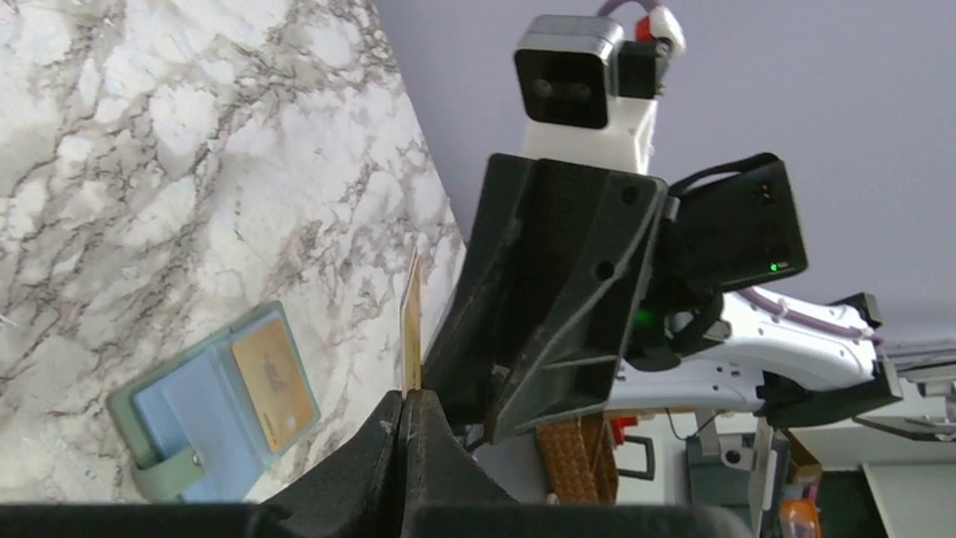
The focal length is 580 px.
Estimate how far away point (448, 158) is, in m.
0.80
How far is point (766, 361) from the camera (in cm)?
44.7
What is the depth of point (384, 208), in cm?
63.2
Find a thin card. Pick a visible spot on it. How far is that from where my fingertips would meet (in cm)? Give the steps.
Where the fingertips would meet: pixel (406, 402), depth ≈ 14.9 cm
Thin card: pixel (260, 352), depth ≈ 41.2 cm
Forward = object depth − fingertip depth = 41.2 − 14.9 = 26.3 cm
Right of the fingertips ≈ -11.6 cm
Down from the fingertips ≈ -0.2 cm
Straight-line distance = √(forward² + right² + down²) = √(26.3² + (-11.6)² + (-0.2)²) = 28.7 cm
